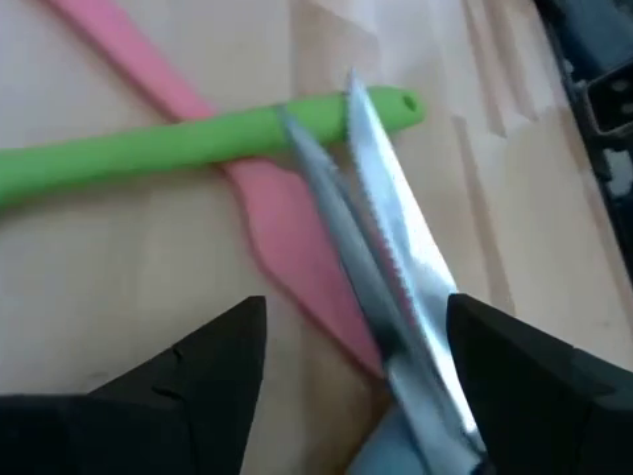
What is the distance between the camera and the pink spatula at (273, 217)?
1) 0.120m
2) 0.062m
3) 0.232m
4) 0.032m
1
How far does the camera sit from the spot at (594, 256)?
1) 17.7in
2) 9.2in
2
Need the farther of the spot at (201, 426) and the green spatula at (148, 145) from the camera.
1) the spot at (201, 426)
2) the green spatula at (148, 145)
2
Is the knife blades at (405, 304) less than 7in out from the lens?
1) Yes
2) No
1
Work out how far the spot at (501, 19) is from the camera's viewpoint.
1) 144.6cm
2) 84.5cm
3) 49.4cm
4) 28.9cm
4
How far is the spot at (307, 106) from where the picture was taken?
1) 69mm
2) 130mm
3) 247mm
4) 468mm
2
